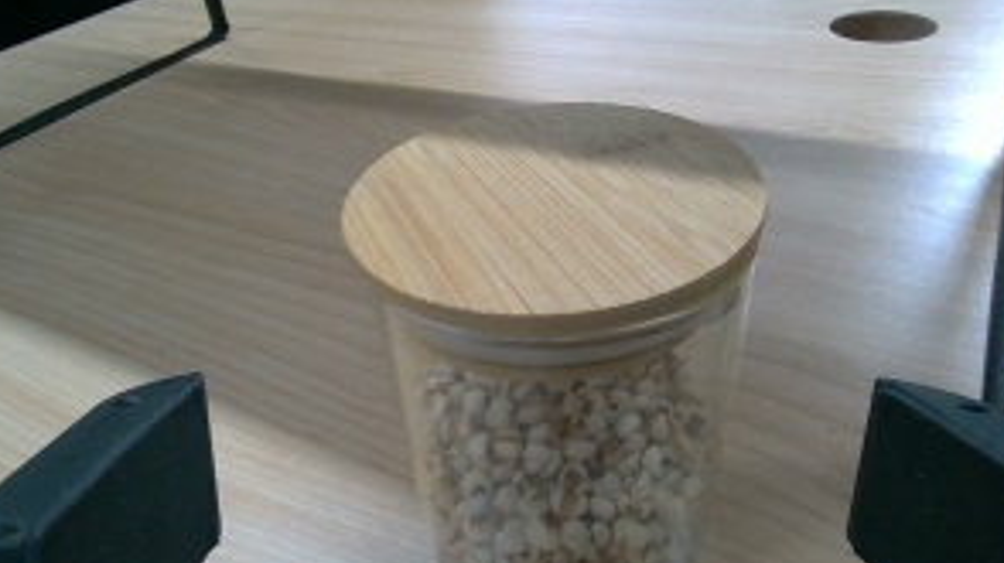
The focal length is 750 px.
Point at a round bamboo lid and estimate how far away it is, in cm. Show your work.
Position in the image: (554, 220)
Edges: (343, 218), (759, 218)
Apparent size = 759 - 343 = 416 px
Actual size ~ 6.4 cm
Depth = focal length * actual size / apparent size = 750 * 6.4 / 416 = 11.5 cm
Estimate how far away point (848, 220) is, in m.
0.250
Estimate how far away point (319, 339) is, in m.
0.233
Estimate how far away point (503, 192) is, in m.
0.122
